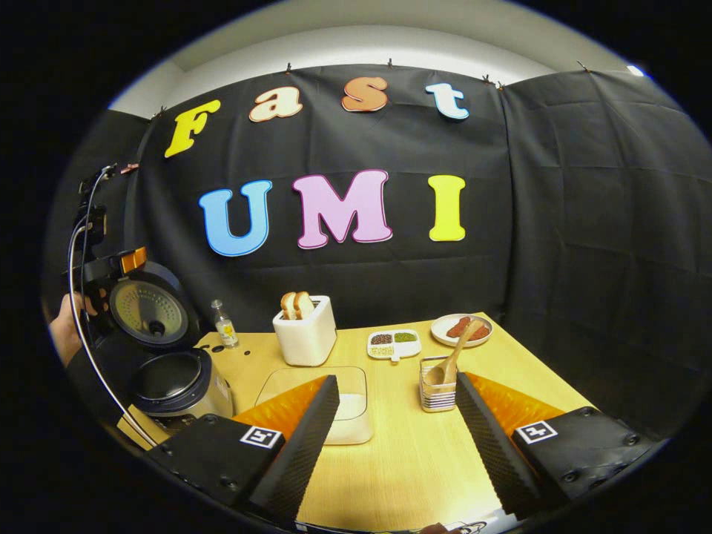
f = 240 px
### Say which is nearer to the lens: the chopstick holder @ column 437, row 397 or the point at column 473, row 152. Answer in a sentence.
The nearer to the camera, of the chopstick holder @ column 437, row 397 and the point at column 473, row 152, is the chopstick holder @ column 437, row 397.

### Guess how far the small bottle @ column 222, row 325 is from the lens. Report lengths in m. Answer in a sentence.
The small bottle @ column 222, row 325 lies at roughly 0.708m from the camera.

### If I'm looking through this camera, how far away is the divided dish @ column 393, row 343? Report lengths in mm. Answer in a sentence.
The depth of the divided dish @ column 393, row 343 is 679mm.

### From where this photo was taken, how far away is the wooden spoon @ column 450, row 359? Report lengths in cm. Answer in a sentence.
The wooden spoon @ column 450, row 359 has a depth from the camera of 39.8cm.

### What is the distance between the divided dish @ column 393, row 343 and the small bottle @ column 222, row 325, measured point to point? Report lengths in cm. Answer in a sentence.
Taking depth into account, the divided dish @ column 393, row 343 and the small bottle @ column 222, row 325 are 57.9cm apart.

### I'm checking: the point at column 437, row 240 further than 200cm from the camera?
no

